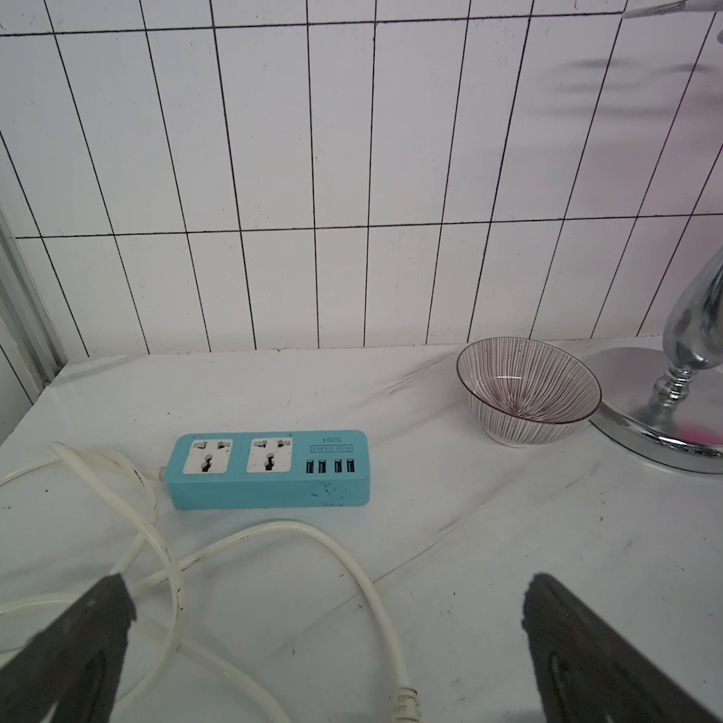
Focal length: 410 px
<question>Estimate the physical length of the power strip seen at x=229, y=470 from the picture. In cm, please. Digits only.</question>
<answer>15.3</answer>
